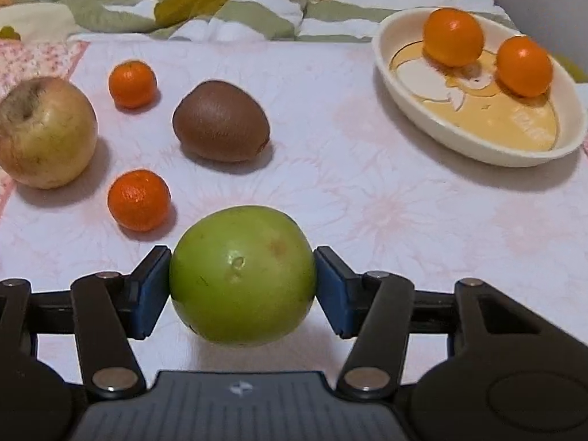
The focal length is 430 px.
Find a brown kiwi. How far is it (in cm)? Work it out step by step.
Position in the image: (219, 122)
Opposite edges: (179, 104), (267, 144)
Apparent size = √((267 − 179)² + (144 − 104)²) = 97 px
Real size ≈ 6.1 cm
Depth = focal length × real size ÷ apparent size = 430 × 6.1 ÷ 97 = 27.0 cm
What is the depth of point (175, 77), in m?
0.346
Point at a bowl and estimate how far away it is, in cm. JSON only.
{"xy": [400, 29], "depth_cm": 35.8}
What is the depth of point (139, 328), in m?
0.099
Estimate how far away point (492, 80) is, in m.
0.341
